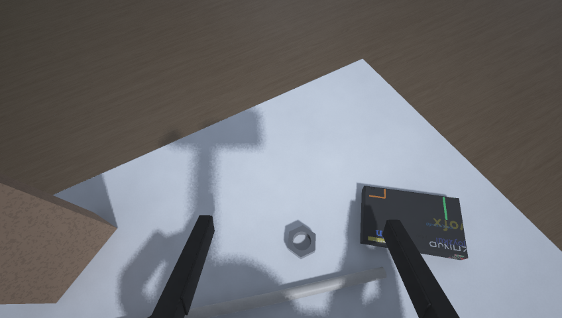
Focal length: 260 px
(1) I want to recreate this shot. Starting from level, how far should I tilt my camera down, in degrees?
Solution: approximately 61 degrees
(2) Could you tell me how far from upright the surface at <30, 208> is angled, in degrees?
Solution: approximately 0 degrees
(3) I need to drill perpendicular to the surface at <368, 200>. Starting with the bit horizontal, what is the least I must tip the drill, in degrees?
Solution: approximately 89 degrees
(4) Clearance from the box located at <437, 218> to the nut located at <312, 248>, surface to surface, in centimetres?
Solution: approximately 2.7 centimeters
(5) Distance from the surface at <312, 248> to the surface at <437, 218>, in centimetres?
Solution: approximately 7.6 centimeters
